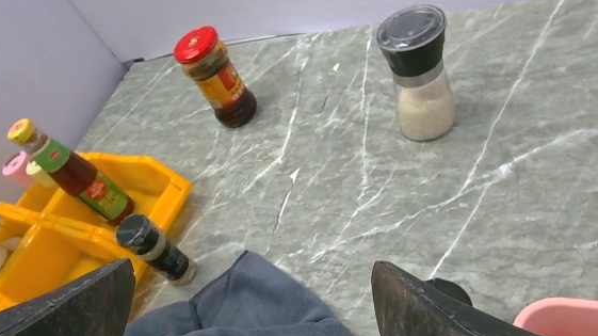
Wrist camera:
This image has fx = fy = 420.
| distance camera to the small bottle @ (x=140, y=236) (cm) | 44 |
| the small bottle @ (x=140, y=236) grip opening (cm) | 3 |
